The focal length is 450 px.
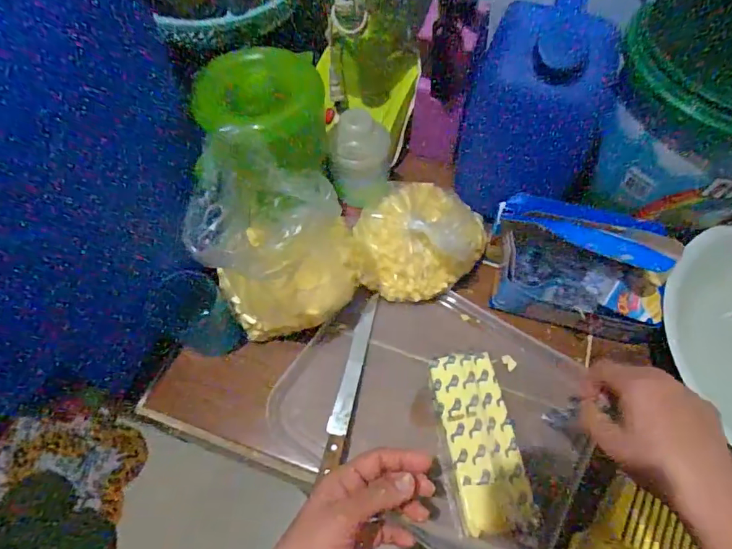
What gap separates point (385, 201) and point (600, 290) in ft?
0.857

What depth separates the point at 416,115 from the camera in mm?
610

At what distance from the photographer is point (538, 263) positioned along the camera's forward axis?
47.4cm

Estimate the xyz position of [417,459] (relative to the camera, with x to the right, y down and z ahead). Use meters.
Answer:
(0.045, 0.152, 0.365)

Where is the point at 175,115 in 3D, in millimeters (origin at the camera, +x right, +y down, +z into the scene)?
(-202, -172, 513)

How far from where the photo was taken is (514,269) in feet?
1.587

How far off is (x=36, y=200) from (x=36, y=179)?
0.72 inches

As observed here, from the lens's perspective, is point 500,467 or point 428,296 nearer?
point 500,467

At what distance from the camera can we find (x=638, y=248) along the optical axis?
0.408m

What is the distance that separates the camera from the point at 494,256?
55.0 cm

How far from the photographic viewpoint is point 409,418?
48.6 cm

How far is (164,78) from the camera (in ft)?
1.613

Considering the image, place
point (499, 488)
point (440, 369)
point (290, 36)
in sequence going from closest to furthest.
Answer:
point (499, 488) → point (440, 369) → point (290, 36)

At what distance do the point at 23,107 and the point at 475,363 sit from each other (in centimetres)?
45.9

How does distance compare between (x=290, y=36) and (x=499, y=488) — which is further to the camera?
(x=290, y=36)

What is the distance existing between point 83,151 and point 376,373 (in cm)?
36.0

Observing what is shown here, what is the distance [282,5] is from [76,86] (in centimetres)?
24.4

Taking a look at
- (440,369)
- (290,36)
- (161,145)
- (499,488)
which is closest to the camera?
(499,488)

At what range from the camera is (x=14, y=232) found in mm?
405

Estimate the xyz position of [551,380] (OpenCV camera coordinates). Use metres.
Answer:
(0.210, 0.119, 0.479)

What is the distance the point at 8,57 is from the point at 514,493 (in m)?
0.553

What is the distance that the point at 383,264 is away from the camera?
514 millimetres

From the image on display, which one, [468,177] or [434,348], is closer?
[434,348]
